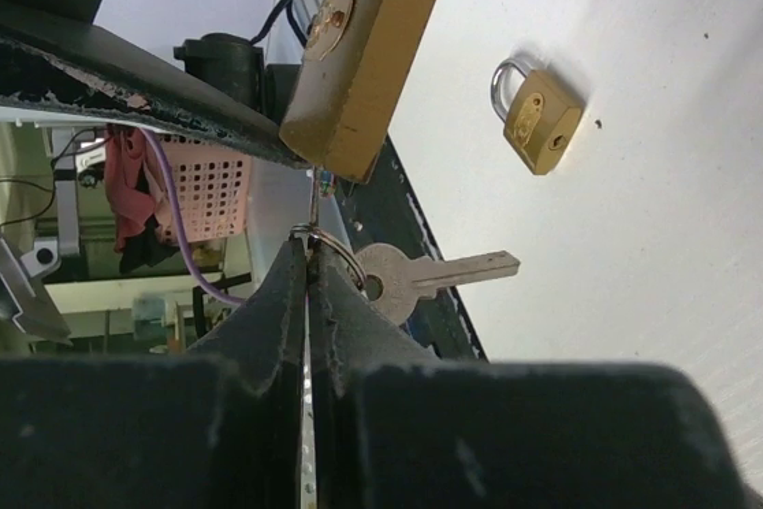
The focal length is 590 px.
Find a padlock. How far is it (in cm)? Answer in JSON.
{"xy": [540, 114], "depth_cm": 25.6}
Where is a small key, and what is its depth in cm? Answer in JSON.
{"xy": [412, 278], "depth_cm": 14.2}
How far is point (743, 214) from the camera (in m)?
0.180
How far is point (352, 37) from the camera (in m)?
0.102
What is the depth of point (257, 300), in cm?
10.1
